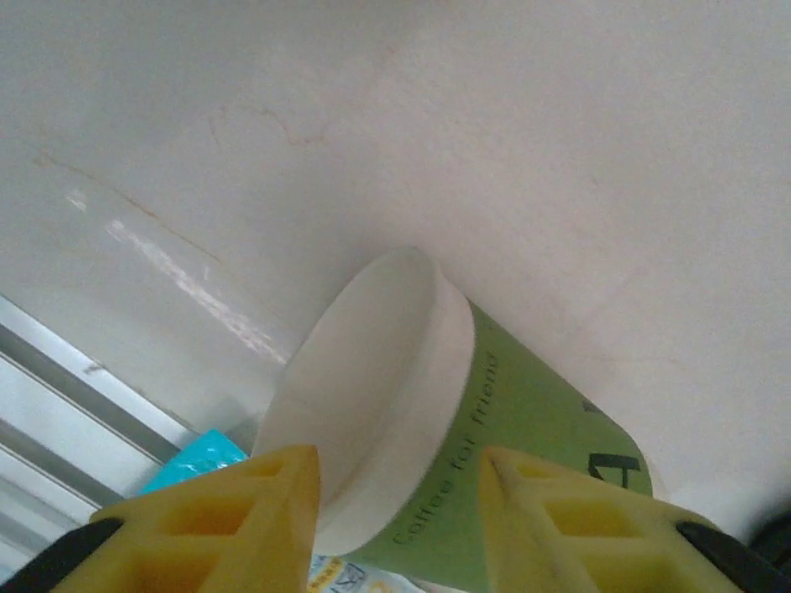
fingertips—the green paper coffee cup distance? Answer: About 0.9 cm.
